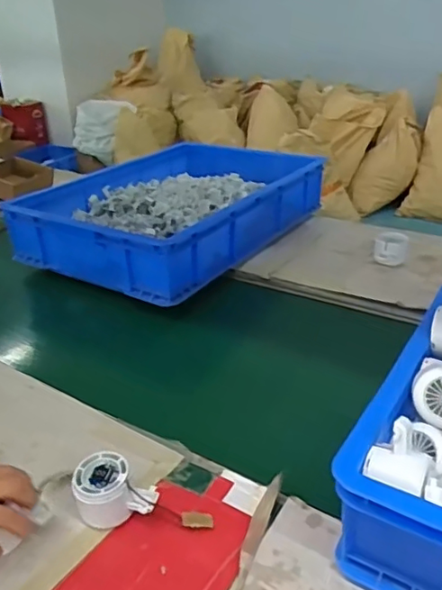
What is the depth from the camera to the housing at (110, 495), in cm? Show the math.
Edges: (80, 518), (154, 487)
Physical size across the view ≈ 8.1 cm
Apparent size = √((154 − 80)² + (518 − 487)²) = 80 px
Focal length ≈ 570 px
Distance = focal length × physical size ÷ apparent size = 570 × 8.1 ÷ 80 = 57.7 cm
